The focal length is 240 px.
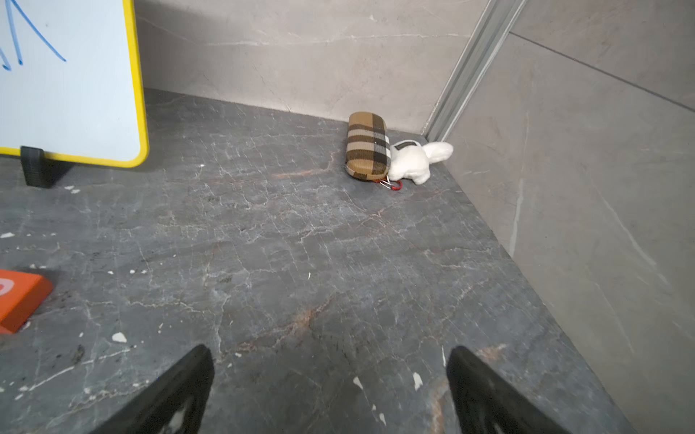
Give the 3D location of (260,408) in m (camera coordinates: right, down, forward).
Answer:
(-0.046, 0.112, 0.152)

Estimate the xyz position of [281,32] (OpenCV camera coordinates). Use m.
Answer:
(-0.082, -0.264, 0.371)

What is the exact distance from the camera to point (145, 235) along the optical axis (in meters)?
0.207

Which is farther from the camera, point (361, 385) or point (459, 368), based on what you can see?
point (361, 385)

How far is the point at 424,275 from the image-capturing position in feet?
0.831

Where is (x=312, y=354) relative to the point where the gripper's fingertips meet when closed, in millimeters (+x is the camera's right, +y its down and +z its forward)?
(-17, 44, 83)

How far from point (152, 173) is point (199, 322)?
0.544ft

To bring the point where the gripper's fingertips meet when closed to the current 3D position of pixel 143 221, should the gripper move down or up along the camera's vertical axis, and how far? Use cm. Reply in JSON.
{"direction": "up", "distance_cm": 4.7}

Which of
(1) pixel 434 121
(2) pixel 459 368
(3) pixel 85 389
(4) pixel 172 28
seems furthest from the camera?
(1) pixel 434 121

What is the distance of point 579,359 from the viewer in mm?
231

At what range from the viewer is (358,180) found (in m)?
0.332

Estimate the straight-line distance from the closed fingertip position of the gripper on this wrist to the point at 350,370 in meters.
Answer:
0.100

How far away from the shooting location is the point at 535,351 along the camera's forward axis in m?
0.225

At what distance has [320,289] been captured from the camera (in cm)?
21.5

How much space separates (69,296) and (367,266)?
0.749 feet

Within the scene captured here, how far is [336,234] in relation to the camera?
0.852 ft

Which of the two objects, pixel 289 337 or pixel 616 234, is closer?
pixel 289 337

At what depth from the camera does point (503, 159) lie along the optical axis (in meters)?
0.399

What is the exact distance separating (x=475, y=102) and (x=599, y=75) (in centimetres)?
17.0

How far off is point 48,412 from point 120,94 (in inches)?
8.29

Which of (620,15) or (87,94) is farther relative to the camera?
(620,15)

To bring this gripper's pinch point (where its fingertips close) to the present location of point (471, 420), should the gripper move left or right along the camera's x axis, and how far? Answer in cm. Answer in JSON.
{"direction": "right", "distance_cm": 4.5}

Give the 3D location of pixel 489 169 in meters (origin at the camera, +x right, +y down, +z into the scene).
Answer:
(0.269, -0.078, 0.420)

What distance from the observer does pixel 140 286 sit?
0.594 ft

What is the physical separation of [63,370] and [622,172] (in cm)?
50.2

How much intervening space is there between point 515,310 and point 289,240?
0.799 feet

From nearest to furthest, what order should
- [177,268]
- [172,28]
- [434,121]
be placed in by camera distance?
1. [177,268]
2. [172,28]
3. [434,121]
